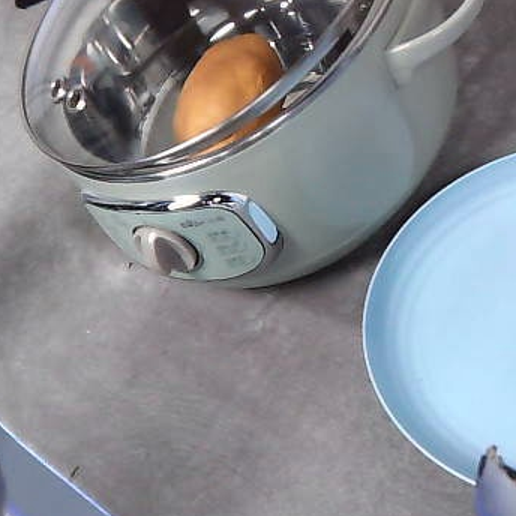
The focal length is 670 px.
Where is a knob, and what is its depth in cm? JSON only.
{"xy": [165, 251], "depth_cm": 38.0}
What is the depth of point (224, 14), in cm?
46.2
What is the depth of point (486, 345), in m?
0.367
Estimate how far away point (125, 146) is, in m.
0.454
